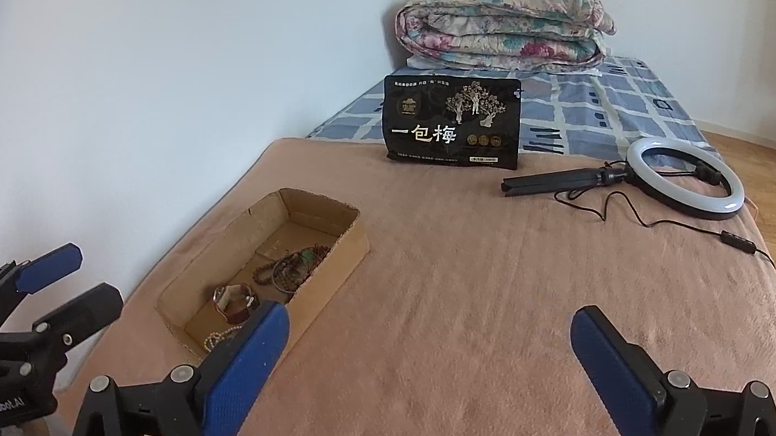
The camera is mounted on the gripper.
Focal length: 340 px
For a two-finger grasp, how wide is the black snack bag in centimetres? 14.7
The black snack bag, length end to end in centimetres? 23.3
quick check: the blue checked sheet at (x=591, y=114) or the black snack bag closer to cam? black snack bag
